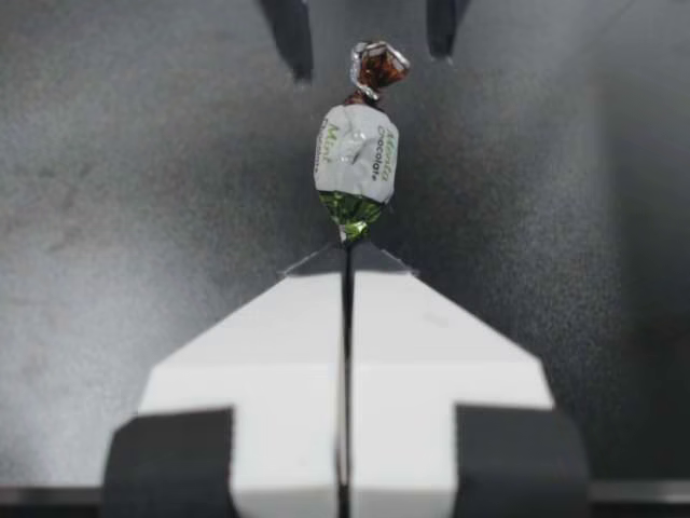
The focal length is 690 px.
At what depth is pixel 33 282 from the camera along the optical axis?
0.408 meters

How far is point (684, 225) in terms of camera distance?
38.6 centimetres

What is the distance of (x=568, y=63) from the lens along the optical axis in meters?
0.424

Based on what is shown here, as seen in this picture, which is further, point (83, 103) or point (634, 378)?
point (83, 103)

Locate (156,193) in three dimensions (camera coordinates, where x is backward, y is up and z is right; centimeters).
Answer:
(-42.0, 4.6, -11.3)

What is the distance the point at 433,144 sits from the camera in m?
0.415

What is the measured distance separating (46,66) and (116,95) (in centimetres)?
5.6

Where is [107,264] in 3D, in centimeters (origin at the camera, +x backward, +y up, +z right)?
(-40.8, 0.3, -13.9)

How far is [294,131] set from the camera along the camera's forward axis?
1.396ft

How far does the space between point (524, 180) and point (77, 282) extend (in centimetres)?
27.0

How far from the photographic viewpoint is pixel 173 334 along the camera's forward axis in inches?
15.39

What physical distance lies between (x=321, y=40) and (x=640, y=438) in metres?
0.303

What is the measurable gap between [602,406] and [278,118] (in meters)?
0.252

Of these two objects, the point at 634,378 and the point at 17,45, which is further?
the point at 17,45

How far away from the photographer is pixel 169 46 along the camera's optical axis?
17.83 inches

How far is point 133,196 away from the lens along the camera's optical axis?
42.1cm

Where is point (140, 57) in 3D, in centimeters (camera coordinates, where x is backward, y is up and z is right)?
(-45.2, 14.0, -13.3)

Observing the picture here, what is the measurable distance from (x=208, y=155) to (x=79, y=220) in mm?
88

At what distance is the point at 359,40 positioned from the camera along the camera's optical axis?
0.441 metres

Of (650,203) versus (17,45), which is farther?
(17,45)

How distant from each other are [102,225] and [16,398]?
0.111 meters
